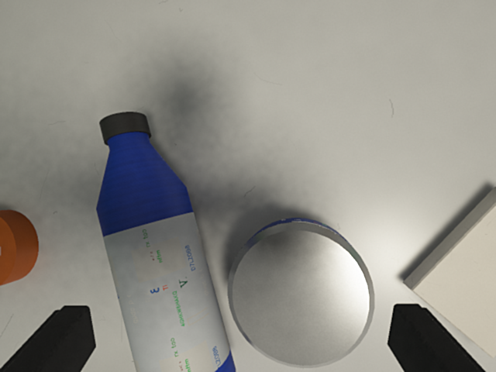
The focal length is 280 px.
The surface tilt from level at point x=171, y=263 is 42°.
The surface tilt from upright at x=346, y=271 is 90°.
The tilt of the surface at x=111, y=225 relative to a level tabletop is 16°.
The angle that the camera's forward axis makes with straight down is 11°.
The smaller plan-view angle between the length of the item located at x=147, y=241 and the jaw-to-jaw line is 74°.
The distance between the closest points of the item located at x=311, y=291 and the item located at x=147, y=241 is 9 millimetres.
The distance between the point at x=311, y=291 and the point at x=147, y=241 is 96 millimetres.
